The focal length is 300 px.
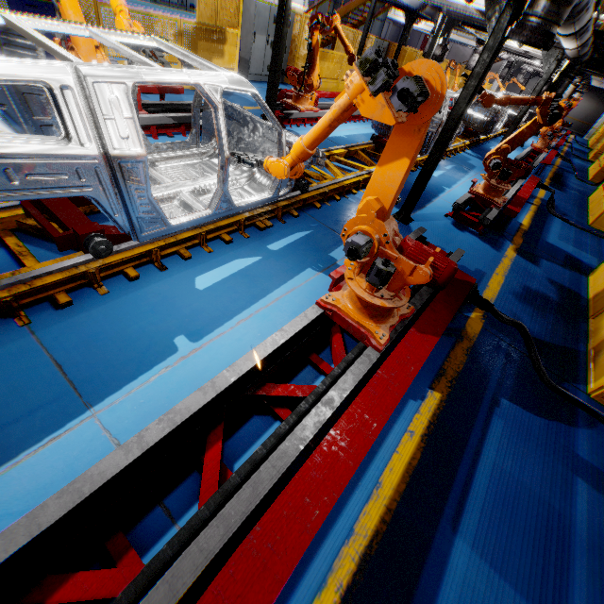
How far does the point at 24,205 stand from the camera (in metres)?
3.07

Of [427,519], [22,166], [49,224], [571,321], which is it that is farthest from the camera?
[571,321]

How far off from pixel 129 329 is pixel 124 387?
1.96 ft

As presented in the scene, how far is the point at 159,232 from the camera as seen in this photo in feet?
9.98

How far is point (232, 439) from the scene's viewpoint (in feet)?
7.78

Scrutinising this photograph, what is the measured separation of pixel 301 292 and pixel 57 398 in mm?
2526

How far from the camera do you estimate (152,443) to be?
6.15 ft

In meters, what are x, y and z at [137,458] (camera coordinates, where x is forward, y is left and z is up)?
(1.81, 0.99, -0.93)

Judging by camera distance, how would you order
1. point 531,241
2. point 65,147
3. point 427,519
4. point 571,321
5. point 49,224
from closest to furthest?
point 65,147
point 427,519
point 49,224
point 571,321
point 531,241

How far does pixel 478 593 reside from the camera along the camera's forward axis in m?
2.06

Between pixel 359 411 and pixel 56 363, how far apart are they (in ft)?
7.97

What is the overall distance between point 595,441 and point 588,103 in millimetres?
44662

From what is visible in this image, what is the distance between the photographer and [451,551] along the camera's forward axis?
2.20 m

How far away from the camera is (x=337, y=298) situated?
311cm

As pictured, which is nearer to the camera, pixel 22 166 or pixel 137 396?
pixel 22 166

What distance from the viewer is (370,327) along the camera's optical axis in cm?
293

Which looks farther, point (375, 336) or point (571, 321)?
point (571, 321)

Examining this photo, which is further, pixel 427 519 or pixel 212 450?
pixel 427 519

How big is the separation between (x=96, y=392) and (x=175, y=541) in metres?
1.32

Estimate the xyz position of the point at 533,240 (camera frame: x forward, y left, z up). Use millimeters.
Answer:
(7031, -5394, 1439)

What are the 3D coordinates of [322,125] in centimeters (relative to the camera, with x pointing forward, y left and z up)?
(250, -17, 147)

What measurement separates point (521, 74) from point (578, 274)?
3029 centimetres

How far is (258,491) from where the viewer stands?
1834 mm
